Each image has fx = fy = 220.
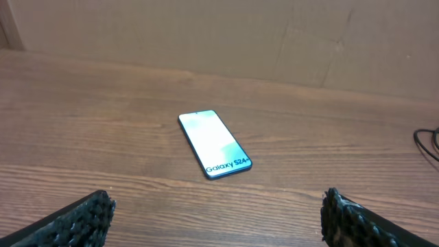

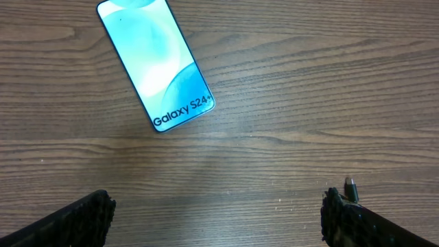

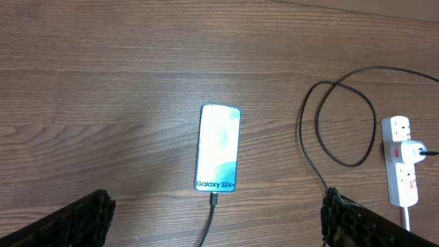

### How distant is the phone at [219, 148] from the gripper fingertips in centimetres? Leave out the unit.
31.7

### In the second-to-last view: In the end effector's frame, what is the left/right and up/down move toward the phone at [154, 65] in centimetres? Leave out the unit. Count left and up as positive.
[7.2, 2.2]

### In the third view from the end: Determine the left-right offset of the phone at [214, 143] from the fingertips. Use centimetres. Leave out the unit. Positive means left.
0.9

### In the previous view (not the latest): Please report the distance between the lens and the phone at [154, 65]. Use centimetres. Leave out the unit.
24.7

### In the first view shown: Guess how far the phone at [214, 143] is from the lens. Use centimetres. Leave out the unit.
36.5

